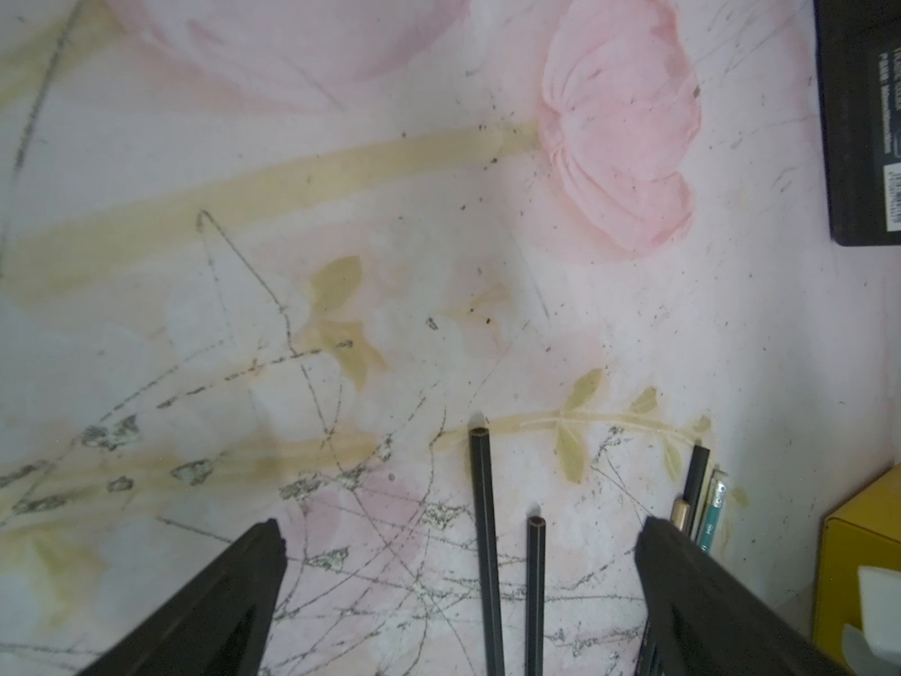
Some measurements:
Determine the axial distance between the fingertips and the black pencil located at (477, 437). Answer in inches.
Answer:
Looks like 1.7 in.
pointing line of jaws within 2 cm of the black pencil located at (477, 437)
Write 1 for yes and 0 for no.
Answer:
1
